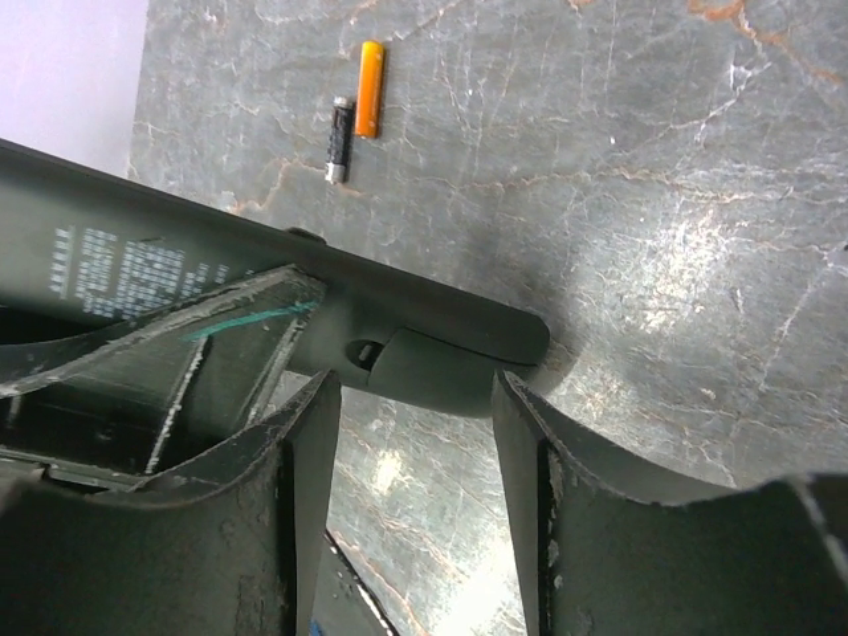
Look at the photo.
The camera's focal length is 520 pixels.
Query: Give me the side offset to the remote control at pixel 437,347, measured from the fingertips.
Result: right: 0.008 m
